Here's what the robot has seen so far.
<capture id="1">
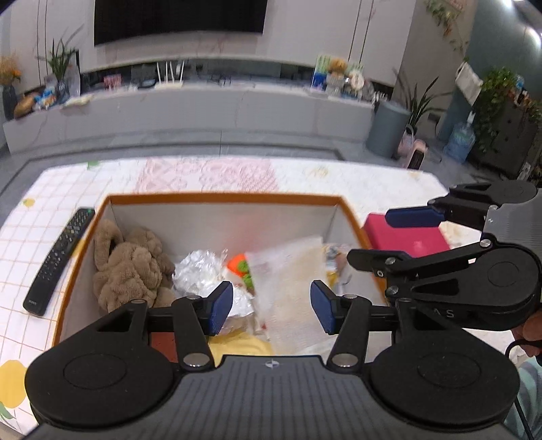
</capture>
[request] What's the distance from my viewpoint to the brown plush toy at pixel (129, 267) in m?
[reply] 0.210
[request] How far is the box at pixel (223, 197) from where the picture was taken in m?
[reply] 0.279
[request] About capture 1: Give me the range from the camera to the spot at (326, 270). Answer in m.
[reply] 0.265
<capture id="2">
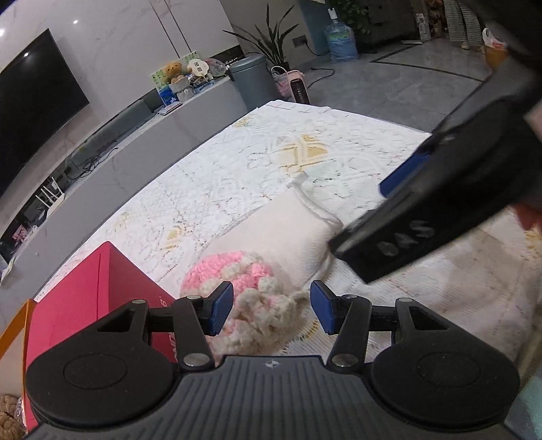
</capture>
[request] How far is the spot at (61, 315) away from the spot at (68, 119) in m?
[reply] 1.692
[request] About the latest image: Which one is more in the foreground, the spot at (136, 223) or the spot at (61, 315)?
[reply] spot at (61, 315)
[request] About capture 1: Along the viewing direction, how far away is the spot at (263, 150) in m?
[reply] 1.459
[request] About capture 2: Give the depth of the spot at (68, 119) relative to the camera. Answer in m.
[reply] 1.103
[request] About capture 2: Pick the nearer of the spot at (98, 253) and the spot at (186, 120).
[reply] spot at (98, 253)
